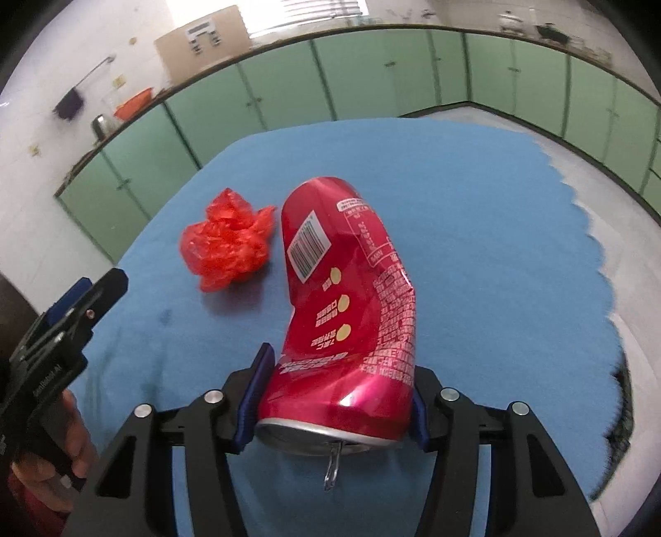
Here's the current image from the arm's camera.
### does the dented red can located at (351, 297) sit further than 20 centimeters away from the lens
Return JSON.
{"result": false}

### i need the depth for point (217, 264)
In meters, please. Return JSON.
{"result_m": 0.158}

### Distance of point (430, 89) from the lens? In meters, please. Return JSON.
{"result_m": 1.436}

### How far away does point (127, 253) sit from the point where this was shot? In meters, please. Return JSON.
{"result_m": 0.309}

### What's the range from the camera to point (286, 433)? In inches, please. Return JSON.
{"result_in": 3.1}

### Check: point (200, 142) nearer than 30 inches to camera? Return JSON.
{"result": false}

